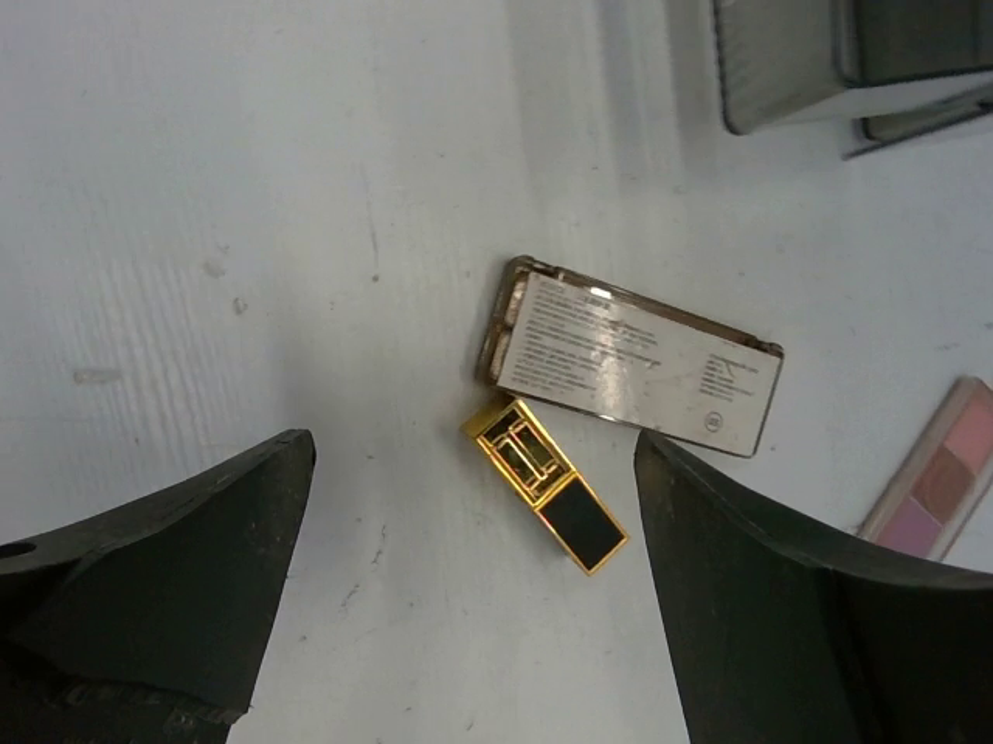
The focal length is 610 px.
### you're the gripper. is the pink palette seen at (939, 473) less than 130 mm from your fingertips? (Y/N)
N

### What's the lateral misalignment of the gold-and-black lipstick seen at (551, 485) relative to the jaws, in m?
The horizontal offset in the image from the tool tip to the gold-and-black lipstick seen at (551, 485) is 0.026 m right.

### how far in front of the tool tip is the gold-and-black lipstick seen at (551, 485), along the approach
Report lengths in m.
The remaining forward travel before the fingers are even with the gold-and-black lipstick seen at (551, 485) is 0.032 m.

